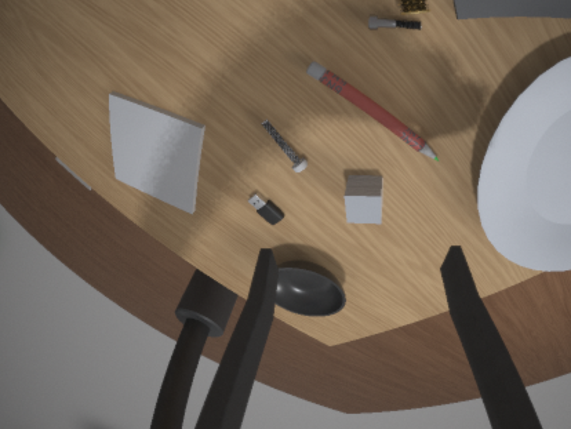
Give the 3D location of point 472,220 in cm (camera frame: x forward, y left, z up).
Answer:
(20.5, -14.9, -0.3)

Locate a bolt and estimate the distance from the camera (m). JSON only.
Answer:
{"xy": [286, 146], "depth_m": 0.206}

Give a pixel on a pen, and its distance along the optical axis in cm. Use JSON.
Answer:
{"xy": [370, 108], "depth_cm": 16.7}

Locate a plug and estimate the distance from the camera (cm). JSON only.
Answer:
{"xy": [266, 208], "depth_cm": 25.0}

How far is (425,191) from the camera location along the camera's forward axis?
7.99 inches

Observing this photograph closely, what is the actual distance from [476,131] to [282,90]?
0.131 metres

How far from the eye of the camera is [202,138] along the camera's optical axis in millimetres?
227

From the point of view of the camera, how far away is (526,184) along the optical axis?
0.537ft

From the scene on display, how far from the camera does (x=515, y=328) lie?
1.770 m

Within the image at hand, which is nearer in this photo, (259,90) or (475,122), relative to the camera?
(475,122)

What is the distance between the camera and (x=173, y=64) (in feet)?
0.628

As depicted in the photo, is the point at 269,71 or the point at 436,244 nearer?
the point at 269,71

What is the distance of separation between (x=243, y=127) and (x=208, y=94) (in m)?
0.036

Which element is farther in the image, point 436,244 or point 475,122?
point 436,244

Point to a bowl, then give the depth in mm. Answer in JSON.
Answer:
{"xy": [309, 288], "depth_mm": 323}

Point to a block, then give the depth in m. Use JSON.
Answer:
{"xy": [363, 199], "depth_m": 0.195}

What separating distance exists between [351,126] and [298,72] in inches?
1.96

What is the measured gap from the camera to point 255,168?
236mm

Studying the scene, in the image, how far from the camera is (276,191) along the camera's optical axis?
0.806ft

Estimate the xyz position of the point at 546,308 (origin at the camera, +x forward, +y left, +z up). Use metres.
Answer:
(1.510, -1.916, -0.692)

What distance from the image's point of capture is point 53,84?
0.757 ft

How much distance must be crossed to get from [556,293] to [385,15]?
228.9cm
